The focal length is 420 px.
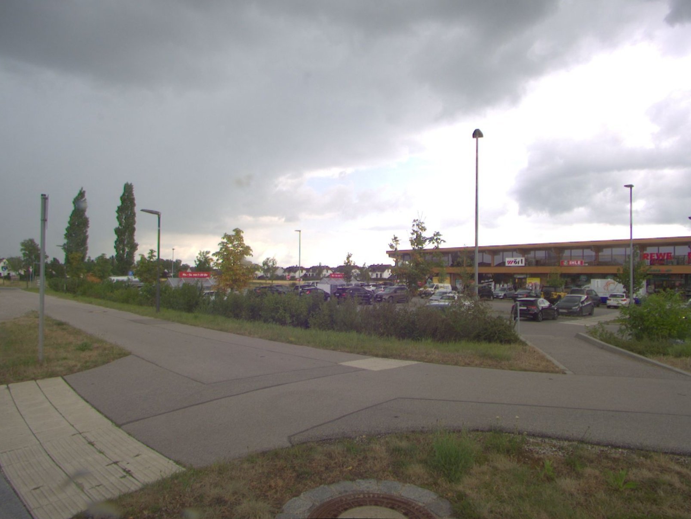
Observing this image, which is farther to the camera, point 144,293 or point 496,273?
point 496,273

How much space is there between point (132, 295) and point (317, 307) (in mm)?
20234

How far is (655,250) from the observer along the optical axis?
197 feet

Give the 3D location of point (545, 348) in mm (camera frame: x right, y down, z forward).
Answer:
(4640, 1988, 9797)

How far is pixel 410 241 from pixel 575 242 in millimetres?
60338

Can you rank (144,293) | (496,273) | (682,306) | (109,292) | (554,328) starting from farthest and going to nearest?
(496,273) → (109,292) → (144,293) → (554,328) → (682,306)

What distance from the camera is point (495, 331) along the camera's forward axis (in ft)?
32.7

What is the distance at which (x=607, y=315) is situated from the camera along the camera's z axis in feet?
107

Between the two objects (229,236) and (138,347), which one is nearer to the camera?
(138,347)

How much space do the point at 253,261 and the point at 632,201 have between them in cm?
2378

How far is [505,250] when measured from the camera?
76.4 metres

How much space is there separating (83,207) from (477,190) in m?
70.5

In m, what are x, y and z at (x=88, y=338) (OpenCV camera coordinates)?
(-5.81, 1.71, 9.55)

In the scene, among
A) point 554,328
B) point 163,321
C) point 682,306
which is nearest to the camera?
point 682,306

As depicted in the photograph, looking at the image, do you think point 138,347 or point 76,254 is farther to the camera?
point 76,254

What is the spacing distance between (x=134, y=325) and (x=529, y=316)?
22.5 m

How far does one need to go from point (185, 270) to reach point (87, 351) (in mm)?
32516

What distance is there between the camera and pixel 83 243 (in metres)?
68.8

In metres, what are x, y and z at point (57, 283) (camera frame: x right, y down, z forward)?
(-36.69, 2.93, 53.98)

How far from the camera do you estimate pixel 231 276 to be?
2331 cm

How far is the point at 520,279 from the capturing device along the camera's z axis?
6661 cm

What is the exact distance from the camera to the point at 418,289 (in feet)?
48.3

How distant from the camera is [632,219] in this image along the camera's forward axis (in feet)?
87.7
